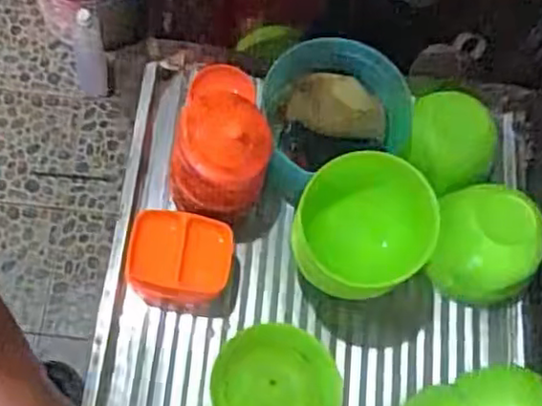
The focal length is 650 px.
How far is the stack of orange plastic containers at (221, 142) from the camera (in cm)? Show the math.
Edges: (234, 89), (209, 216)
Actual size ≈ 11.9 cm
Apparent size = √((234 − 209)² + (216 − 89)²) = 129 px
Distance = focal length × actual size ÷ apparent size = 650 × 11.9 ÷ 129 = 60.0 cm
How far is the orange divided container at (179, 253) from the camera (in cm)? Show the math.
Edges: (125, 258), (234, 258)
Actual size ≈ 10.3 cm
Apparent size = 234 − 125 = 109 px
Distance = focal length × actual size ÷ apparent size = 650 × 10.3 ÷ 109 = 61.4 cm
